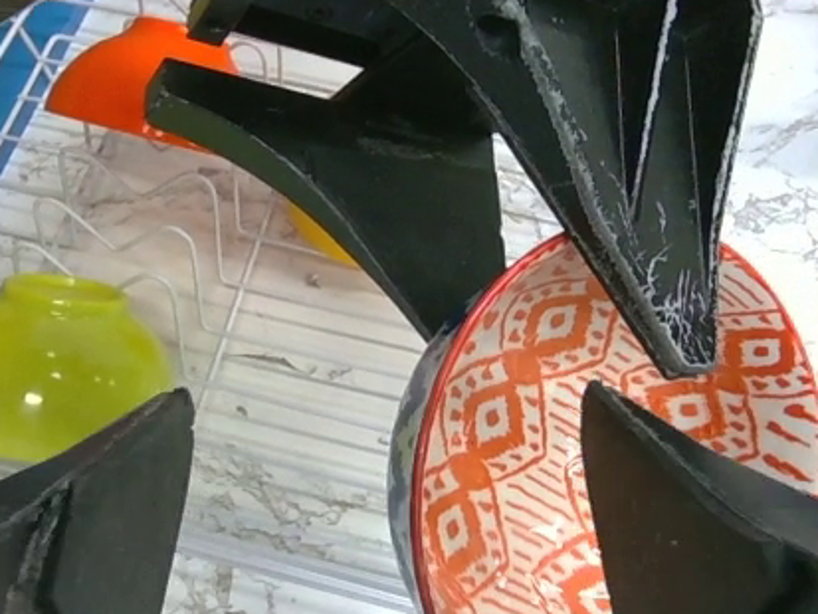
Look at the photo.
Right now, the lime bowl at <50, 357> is 8 inches from the gripper tips.
